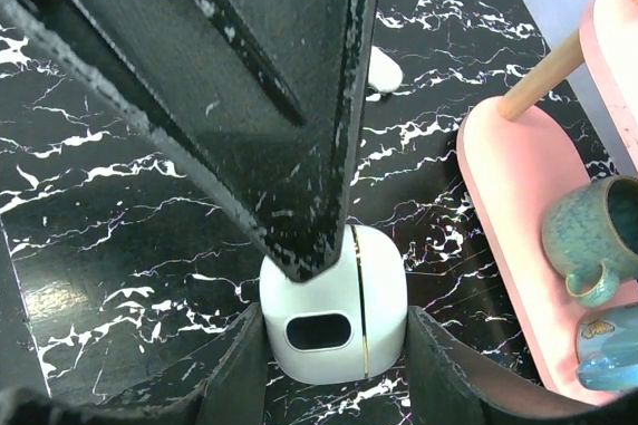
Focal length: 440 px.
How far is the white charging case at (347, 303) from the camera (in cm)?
13.0
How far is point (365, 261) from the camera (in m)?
0.127
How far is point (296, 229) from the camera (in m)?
0.089
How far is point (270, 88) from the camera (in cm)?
7.7
